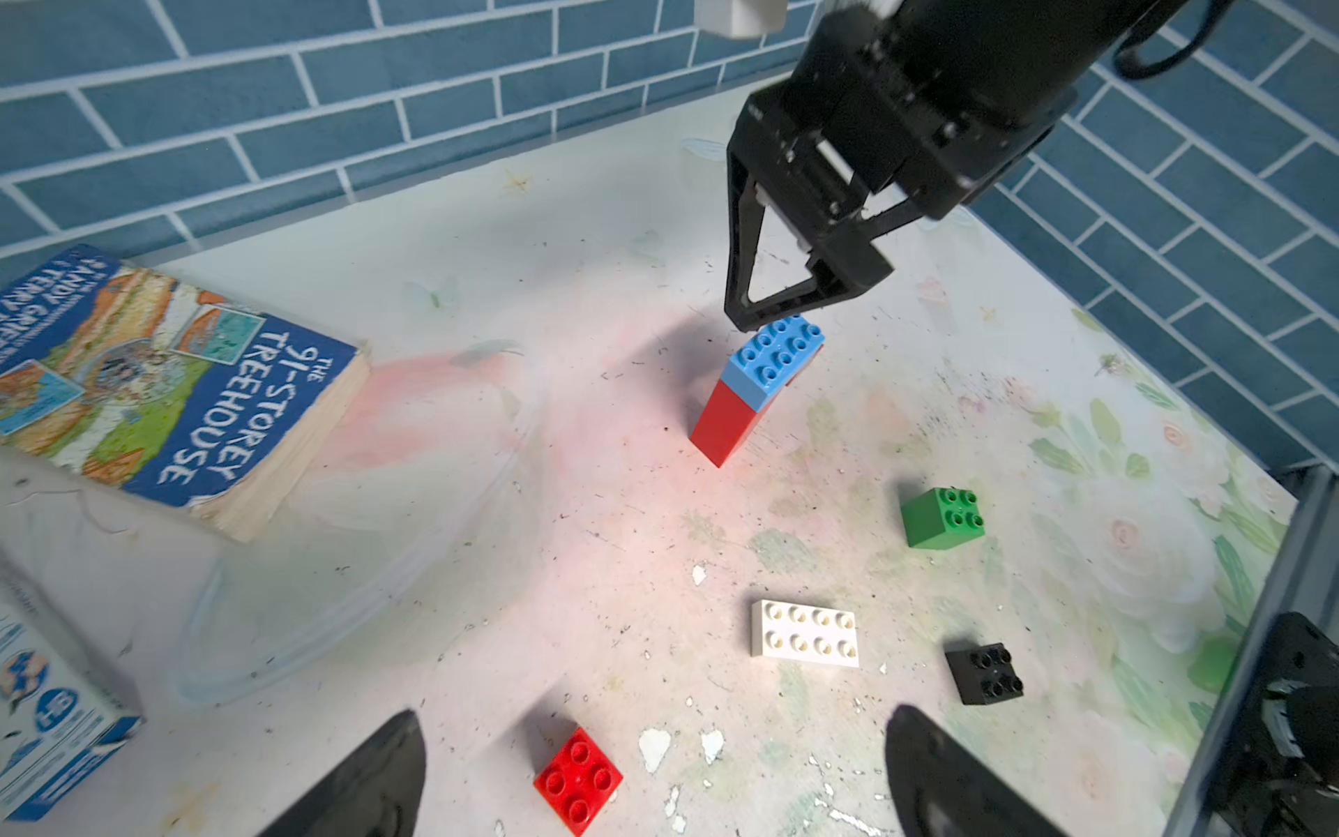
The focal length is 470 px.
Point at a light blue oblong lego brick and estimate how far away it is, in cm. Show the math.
Location: (774, 356)
Edge pixels: (736, 393), (806, 321)
Span in pixels = √((806 − 736)² + (393 − 321)²) = 100 px
Physical span ≈ 6.6 cm
Distance from the camera = focal length × physical span / span in pixels = 470 × 6.6 / 100 = 31.0 cm
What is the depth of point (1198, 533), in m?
0.419
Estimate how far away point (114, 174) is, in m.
0.318
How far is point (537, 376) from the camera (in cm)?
35.7
